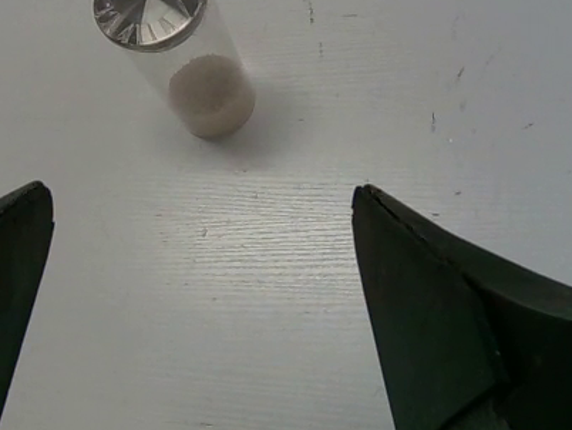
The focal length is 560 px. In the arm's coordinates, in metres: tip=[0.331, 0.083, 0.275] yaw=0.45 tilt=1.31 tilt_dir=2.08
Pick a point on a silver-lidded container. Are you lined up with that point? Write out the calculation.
Silver-lidded container: pixel (154, 6)
Where the gripper would land, going straight down: (309, 309)
Gap right in the picture ≈ -0.061 m
Gap up in the picture ≈ 0.146 m
Picture right, in the arm's axes = (cos(yaw), sin(yaw)) = (cos(0.45), sin(0.45)) = (0.900, 0.435)
Picture up, in the arm's axes = (-sin(yaw), cos(yaw)) = (-0.435, 0.900)
Move = gap right · picture right + gap up · picture up = -0.061 · (0.900, 0.435) + 0.146 · (-0.435, 0.900) = (-0.118, 0.105) m
New position = tip + move = (0.331, 0.083) + (-0.118, 0.105) = (0.213, 0.188) m
Length of the move = √((-0.118)² + 0.105²) = 0.158 m
Lined up (within 0.02 m)? 0.158 ≥ 0.02, so no
